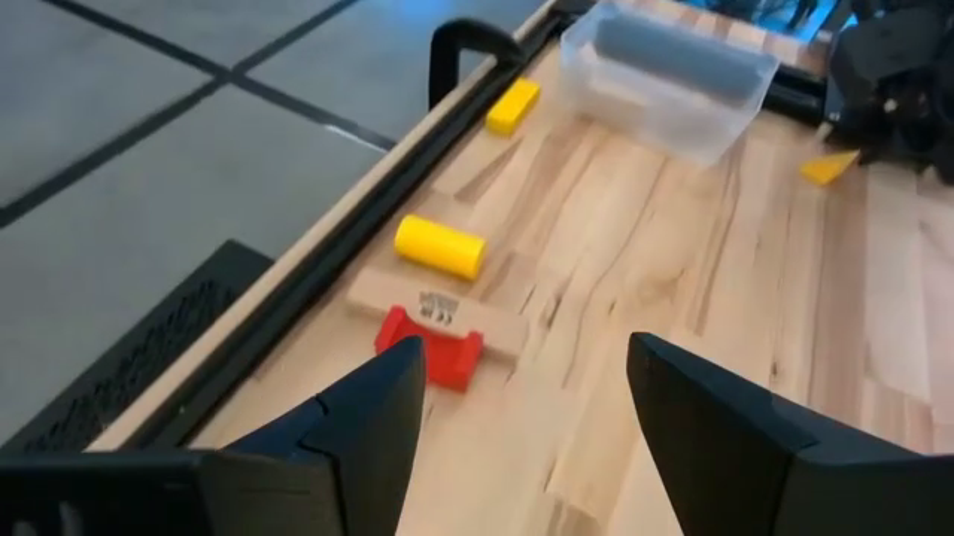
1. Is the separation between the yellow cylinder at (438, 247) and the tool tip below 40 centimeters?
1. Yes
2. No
1
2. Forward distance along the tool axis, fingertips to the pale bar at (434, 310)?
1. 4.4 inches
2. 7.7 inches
2
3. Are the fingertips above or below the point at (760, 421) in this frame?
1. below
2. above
2
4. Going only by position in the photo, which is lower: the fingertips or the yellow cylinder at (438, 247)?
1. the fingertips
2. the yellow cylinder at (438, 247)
1
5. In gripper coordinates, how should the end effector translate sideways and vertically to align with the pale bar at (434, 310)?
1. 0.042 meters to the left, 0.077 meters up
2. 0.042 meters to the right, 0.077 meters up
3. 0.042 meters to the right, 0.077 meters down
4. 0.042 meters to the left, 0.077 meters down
4
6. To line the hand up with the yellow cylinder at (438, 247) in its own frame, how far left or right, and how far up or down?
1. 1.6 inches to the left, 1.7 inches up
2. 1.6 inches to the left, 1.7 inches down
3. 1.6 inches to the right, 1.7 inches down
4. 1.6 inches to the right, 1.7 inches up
2
